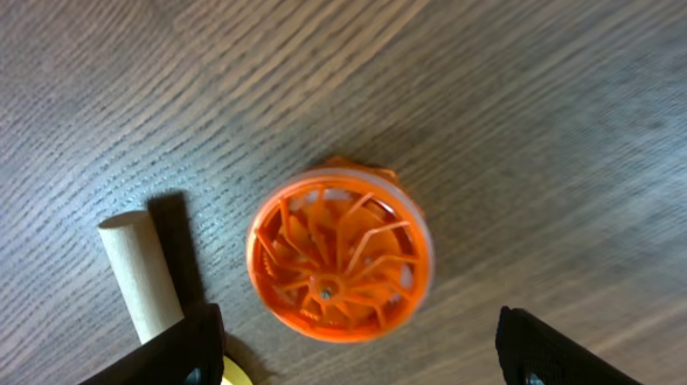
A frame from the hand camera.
Sighting down the gripper, is the orange lattice wheel within 3.1cm of that line?
[a] No
[b] Yes
-> b
Could you estimate how far the orange lattice wheel is from the camera?
[a] 6.1cm
[b] 9.8cm
-> b
